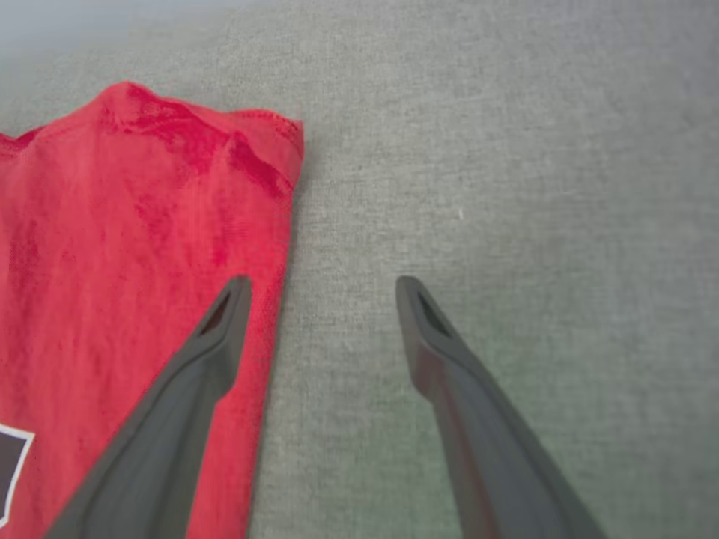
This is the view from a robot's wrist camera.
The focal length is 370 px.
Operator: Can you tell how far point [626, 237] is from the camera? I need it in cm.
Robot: 14.2 cm
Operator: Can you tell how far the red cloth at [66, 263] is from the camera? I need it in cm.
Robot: 14.9 cm
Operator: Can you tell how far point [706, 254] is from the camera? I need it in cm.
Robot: 13.8 cm
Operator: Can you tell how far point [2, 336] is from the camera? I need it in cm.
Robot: 14.0 cm
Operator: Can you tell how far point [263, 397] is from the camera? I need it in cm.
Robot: 13.3 cm
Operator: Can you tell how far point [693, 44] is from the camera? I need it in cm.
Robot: 17.0 cm
